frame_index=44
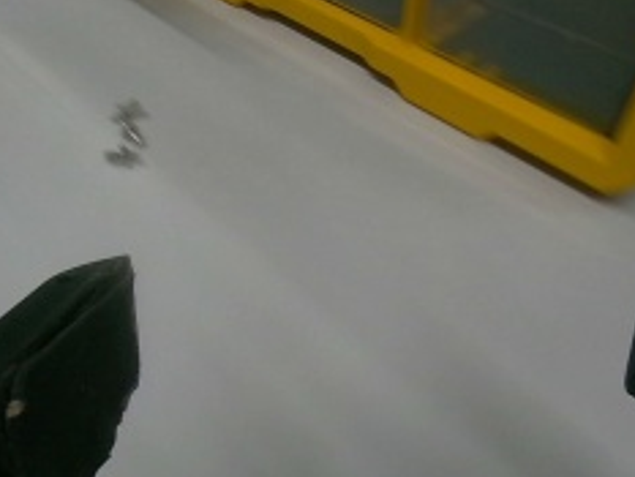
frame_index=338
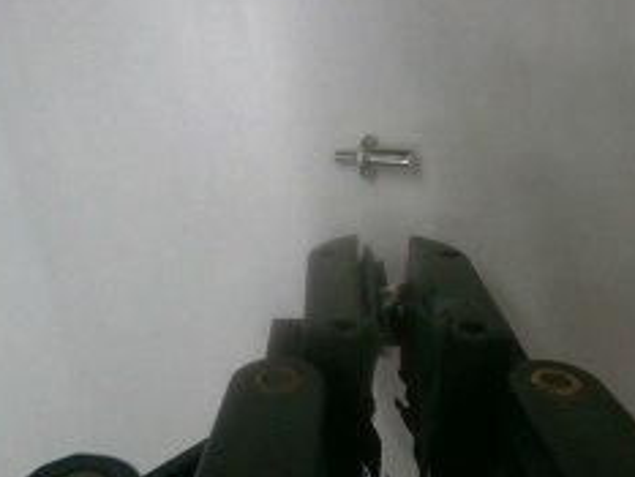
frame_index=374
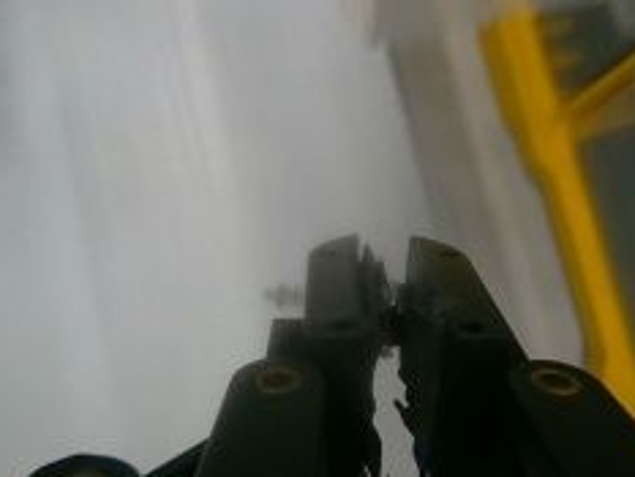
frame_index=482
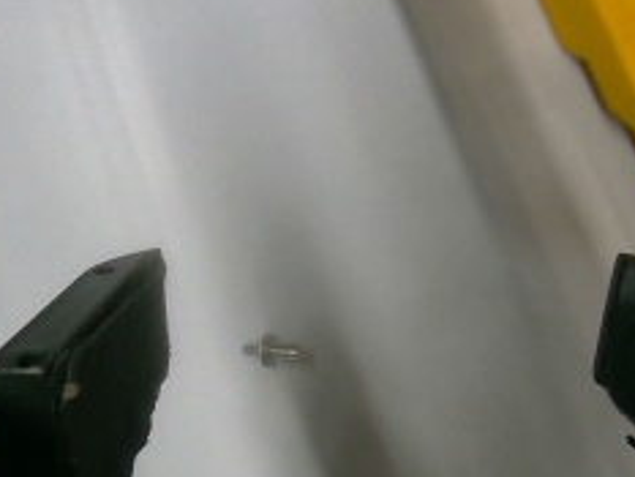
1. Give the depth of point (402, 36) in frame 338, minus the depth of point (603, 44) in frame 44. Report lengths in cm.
-11.6 centimetres.
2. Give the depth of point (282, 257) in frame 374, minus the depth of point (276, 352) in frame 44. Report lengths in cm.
3.9 centimetres.
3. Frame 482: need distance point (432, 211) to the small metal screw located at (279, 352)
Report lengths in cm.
6.1 centimetres.
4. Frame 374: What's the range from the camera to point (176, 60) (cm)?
26.7 centimetres.
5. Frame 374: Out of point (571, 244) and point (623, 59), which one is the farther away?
Point (571, 244).
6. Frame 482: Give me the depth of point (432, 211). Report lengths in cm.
17.6 centimetres.
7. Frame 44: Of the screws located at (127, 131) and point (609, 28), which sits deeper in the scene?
The screws located at (127, 131).
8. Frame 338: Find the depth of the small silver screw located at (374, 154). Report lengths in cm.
12.9 centimetres.
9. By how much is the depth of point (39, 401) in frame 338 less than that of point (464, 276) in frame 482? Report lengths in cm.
4.1 centimetres.
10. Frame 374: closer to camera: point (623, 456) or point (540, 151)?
Point (623, 456).
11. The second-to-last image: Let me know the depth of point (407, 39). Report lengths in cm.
27.7 centimetres.
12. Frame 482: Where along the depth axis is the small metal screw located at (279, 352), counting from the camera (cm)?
16.7 centimetres.
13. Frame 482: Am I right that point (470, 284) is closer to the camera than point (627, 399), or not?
No.
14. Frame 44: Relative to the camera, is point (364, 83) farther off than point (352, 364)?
Yes.
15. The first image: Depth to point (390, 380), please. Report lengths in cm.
21.1 centimetres.
